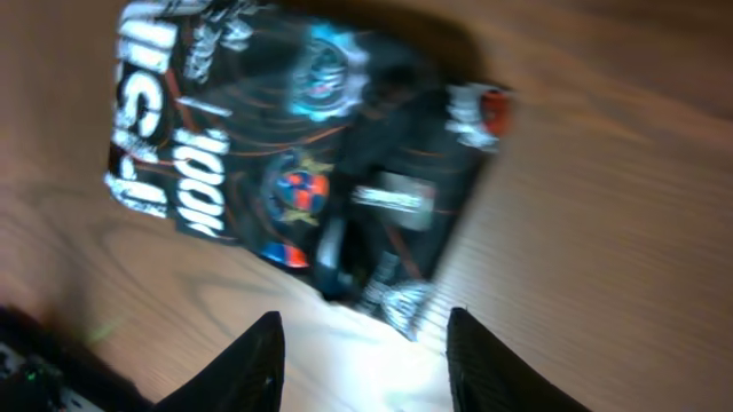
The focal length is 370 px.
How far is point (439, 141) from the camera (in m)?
0.200
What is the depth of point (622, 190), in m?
0.195
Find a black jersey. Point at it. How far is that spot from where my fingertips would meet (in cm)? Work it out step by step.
Where the fingertips would meet: at (362, 340), depth ≈ 9.5 cm
Black jersey: at (286, 112), depth ≈ 20.9 cm
Ahead = object depth - fingertip depth = 20.9 - 9.5 = 11.4 cm
Right of the fingertips ≈ -4.3 cm
Down from the fingertips ≈ -8.6 cm
Total distance = √(ahead² + right² + down²) = √(11.4² + (-4.3)² + (-8.6)²) = 14.9 cm
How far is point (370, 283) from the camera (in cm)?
24.3
